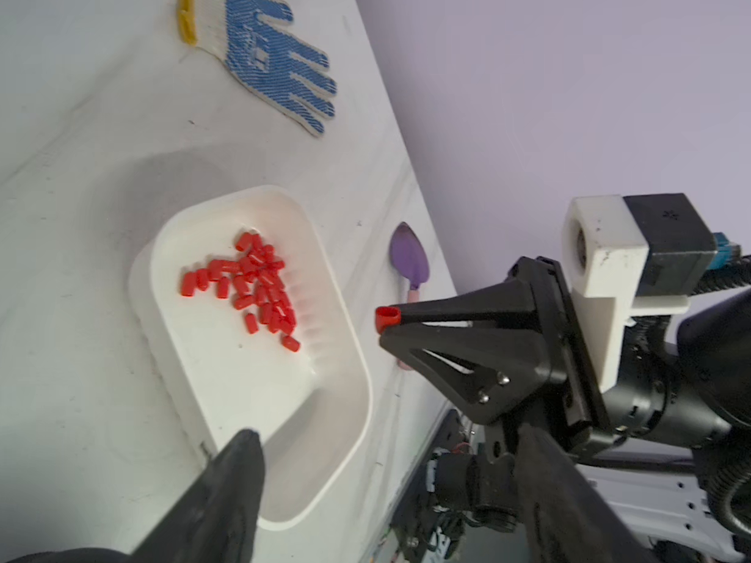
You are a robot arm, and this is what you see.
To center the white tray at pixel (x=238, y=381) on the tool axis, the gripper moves 0.144 m to the left and 0.203 m down.
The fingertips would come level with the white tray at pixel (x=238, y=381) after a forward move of 0.209 m.
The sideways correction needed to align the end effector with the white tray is 0.144 m to the left.
